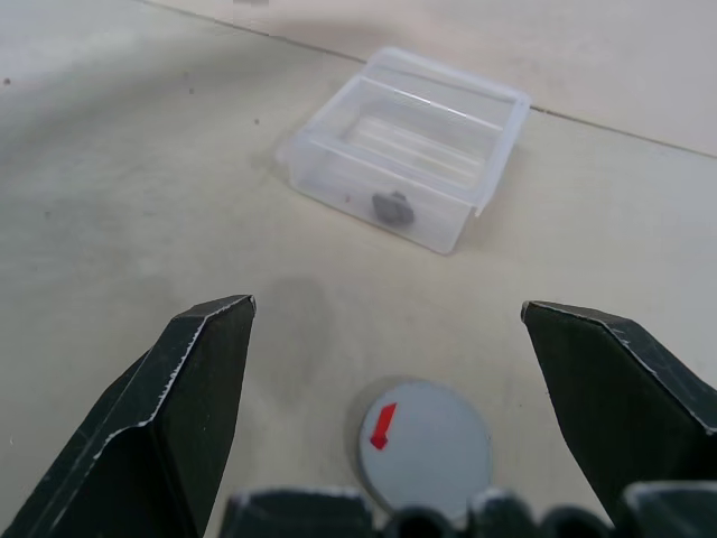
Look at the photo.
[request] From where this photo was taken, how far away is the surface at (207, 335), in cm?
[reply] 7.3 cm
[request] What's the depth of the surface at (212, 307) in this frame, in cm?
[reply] 8.7 cm
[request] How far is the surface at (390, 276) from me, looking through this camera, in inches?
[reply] 8.3 in
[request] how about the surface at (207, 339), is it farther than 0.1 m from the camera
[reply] nope
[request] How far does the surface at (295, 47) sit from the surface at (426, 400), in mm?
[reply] 277 mm
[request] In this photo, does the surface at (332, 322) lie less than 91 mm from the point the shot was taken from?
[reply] nope
